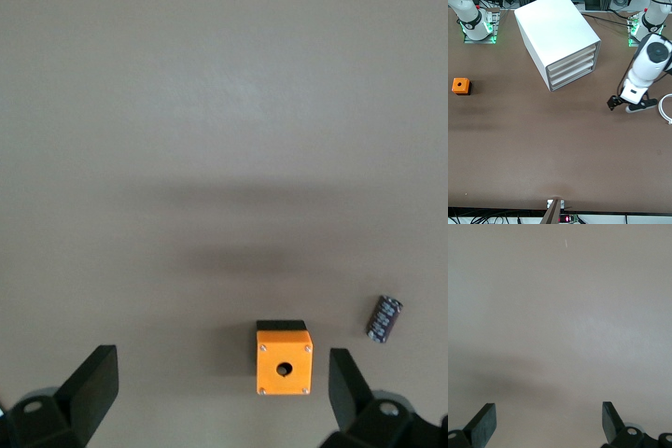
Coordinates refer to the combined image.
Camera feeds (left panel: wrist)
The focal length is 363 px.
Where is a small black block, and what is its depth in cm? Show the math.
Pixel: (384, 320)
Endpoints: (372, 339), (393, 298)
Span in pixels = √((393 − 372)² + (339 − 298)²) = 46 px
True span ≈ 6.7 cm
Distance = focal length × true span ÷ span in pixels = 363 × 6.7 ÷ 46 = 52.9 cm
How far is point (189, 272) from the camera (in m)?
0.504
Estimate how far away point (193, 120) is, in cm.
45.5
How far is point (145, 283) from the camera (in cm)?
50.7
